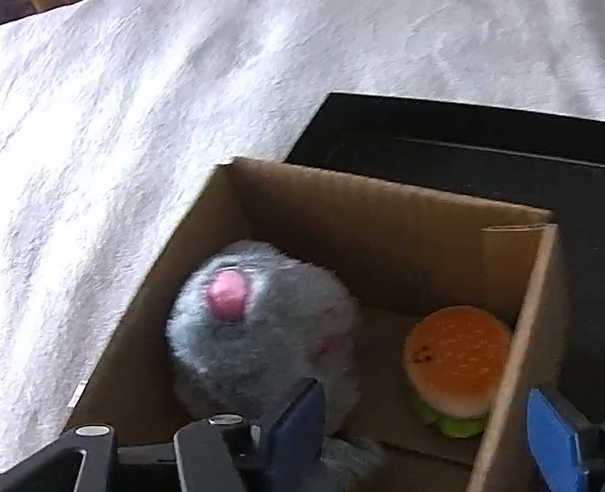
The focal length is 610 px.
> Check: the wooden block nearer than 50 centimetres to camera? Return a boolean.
I can't tell, because I don't see any wooden block.
